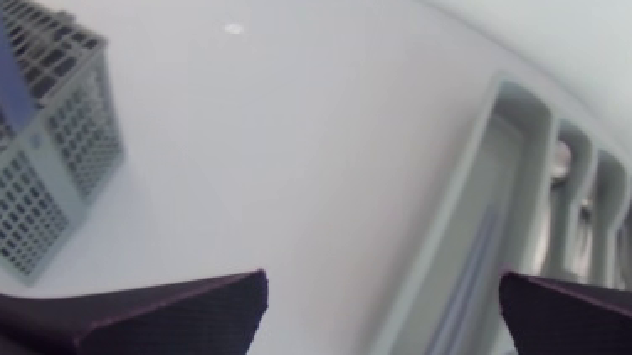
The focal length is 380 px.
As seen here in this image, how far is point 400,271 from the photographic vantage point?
296 millimetres

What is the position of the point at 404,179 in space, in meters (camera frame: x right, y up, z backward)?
(0.081, -0.002, -0.348)

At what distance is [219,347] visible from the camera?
7.8 cm

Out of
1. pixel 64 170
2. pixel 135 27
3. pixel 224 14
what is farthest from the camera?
pixel 224 14

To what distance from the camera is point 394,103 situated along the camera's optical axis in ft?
1.313

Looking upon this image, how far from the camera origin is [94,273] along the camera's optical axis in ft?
0.804

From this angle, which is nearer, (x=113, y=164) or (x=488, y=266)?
(x=113, y=164)

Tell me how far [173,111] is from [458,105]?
0.313 meters

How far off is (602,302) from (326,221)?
26.1 centimetres

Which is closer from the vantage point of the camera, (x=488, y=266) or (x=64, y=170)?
(x=64, y=170)

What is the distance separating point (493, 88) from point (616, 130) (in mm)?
400

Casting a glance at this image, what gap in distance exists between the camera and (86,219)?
0.860ft

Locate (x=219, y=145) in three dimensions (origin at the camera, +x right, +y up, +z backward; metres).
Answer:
(-0.085, 0.028, -0.327)

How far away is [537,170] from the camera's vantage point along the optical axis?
33.2cm

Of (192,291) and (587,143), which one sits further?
(587,143)

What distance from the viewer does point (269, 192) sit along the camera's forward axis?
0.312 metres

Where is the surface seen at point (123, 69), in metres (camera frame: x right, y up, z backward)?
(-0.204, 0.109, -0.351)

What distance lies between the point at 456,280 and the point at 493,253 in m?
0.049

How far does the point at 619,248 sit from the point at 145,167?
0.512 m

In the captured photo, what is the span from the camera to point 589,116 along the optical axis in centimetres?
51.0

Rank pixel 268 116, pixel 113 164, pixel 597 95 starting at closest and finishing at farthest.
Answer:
pixel 113 164 → pixel 268 116 → pixel 597 95

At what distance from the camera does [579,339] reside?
56mm

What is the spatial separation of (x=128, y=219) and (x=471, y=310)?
11.14 inches
